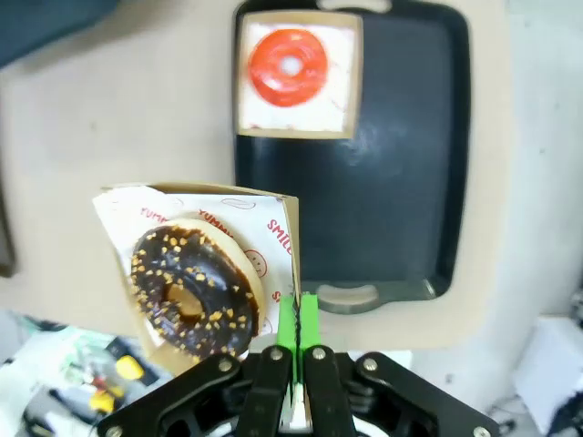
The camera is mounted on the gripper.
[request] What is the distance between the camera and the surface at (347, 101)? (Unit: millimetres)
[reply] roughly 361 millimetres
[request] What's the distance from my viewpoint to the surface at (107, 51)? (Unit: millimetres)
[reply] roughly 368 millimetres
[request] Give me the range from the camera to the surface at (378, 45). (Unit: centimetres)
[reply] roughly 35.0 centimetres
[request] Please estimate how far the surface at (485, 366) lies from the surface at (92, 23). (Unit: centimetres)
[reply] roughly 213.9 centimetres
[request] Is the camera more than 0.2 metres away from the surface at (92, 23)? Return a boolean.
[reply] true
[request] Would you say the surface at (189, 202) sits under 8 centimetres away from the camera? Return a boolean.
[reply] false
